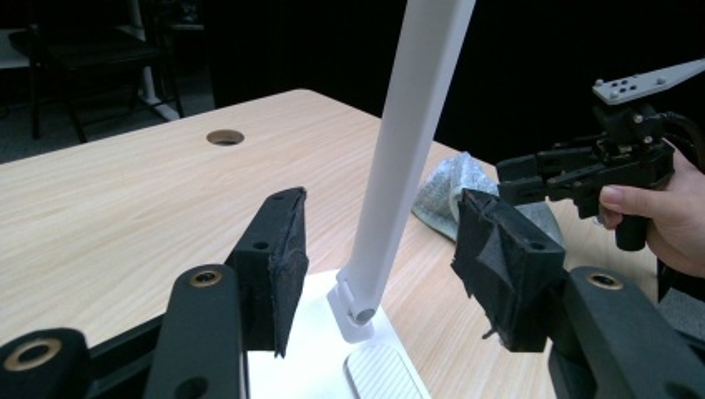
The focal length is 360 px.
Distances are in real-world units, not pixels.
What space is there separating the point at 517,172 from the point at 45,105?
2196mm

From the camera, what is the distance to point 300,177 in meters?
0.439

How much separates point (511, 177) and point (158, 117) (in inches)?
72.32

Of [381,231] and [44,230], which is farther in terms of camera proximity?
[44,230]

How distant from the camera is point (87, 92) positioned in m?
1.827

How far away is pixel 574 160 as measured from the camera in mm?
352

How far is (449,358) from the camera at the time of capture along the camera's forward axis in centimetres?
26.6

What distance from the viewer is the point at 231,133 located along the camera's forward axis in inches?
19.99

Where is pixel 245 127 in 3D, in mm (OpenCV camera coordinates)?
(-156, -107, 529)

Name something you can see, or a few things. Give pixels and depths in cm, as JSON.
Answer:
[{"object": "upright lamp stem", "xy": [399, 157], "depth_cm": 18.5}]

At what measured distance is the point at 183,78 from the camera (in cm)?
233.0

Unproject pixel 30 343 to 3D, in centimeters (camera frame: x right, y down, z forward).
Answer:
(-4.6, 2.0, 5.1)

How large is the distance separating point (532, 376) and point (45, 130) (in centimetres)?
200.7

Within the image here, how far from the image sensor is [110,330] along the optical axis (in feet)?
0.811

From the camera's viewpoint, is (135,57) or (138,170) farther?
(135,57)

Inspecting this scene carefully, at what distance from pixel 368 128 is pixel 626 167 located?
0.363 m

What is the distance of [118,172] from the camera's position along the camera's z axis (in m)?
0.396

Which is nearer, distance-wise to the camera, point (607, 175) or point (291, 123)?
point (607, 175)
